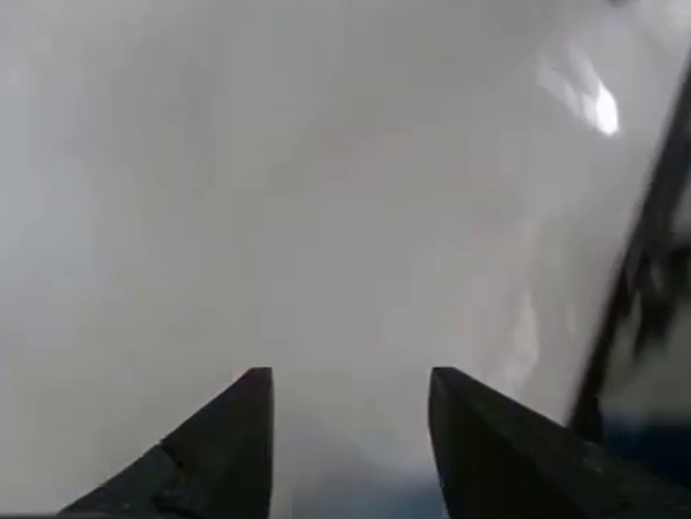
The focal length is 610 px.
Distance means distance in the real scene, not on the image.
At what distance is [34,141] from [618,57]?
0.486 meters

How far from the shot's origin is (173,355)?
0.991 feet

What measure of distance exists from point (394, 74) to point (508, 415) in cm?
35.8

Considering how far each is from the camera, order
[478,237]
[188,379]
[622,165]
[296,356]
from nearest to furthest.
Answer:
[188,379] → [296,356] → [478,237] → [622,165]

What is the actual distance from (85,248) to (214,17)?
15.0 centimetres

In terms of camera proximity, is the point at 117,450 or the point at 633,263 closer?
the point at 117,450

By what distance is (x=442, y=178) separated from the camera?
42.9cm

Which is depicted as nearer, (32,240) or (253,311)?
(32,240)

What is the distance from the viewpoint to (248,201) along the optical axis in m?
0.339

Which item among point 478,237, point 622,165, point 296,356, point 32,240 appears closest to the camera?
point 32,240

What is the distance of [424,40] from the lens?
1.420 ft

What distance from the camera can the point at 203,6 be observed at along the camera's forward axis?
0.336 meters

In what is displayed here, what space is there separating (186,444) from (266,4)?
33.7 centimetres

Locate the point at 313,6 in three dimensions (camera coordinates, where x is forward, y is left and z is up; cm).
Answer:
(38.1, 2.1, 15.5)

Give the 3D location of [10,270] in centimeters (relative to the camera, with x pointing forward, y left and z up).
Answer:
(26.3, 15.2, -0.5)

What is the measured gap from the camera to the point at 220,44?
0.340 m

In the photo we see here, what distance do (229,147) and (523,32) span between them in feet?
0.937

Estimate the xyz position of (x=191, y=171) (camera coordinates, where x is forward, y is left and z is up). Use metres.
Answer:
(0.321, 0.083, 0.047)

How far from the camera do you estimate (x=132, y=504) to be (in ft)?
0.190

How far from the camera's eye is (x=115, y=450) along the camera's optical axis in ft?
0.915

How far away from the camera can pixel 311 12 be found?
37.9 cm

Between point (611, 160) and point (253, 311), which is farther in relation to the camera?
point (611, 160)

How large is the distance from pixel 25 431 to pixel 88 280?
0.246 ft
